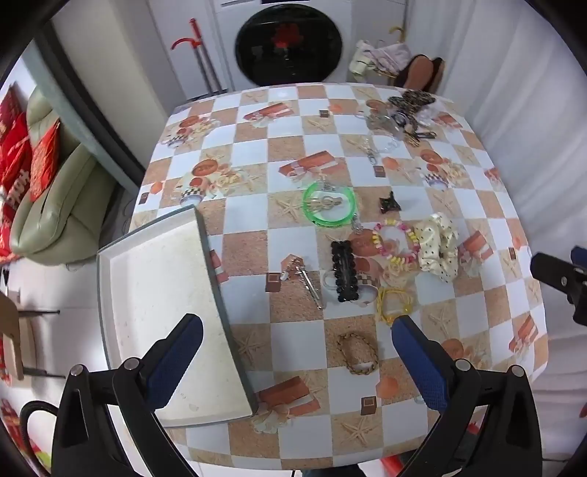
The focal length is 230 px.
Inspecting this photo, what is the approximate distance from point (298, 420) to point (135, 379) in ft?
0.82

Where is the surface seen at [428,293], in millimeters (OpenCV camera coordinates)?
(185, 59, 276)

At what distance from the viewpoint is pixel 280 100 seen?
425 mm

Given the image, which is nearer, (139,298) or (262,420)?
(262,420)

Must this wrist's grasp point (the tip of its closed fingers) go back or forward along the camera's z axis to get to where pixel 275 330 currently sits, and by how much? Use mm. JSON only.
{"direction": "forward", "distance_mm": 141}

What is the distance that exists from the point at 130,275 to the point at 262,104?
434mm

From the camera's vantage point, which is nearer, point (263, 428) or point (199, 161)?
point (263, 428)

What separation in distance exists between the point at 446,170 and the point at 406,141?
9.9 centimetres

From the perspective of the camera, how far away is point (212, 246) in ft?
1.04

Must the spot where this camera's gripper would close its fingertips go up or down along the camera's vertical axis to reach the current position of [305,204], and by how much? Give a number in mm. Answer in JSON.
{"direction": "up", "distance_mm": 103}

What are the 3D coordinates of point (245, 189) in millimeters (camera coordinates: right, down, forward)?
(-81, -98, 347)

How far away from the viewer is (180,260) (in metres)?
0.30

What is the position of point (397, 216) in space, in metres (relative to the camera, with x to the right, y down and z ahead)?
(0.154, -0.053, 0.319)

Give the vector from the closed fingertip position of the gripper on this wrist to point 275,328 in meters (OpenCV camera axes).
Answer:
(-0.025, 0.063, 0.141)

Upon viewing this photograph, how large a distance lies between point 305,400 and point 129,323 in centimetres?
28.3

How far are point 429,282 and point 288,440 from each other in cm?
28.7

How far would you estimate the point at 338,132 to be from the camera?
38.6 centimetres

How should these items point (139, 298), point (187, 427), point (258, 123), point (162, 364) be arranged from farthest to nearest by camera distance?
point (258, 123) > point (139, 298) > point (187, 427) > point (162, 364)

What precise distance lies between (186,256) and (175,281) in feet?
0.13

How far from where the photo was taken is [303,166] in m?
0.36

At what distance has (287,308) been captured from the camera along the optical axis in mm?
281

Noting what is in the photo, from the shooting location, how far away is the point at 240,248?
312mm

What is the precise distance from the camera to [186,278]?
11.60 inches

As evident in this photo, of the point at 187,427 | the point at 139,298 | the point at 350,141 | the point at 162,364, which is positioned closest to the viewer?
the point at 162,364

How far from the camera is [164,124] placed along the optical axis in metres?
0.74

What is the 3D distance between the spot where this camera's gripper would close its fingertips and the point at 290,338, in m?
0.15

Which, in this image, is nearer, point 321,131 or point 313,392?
point 313,392
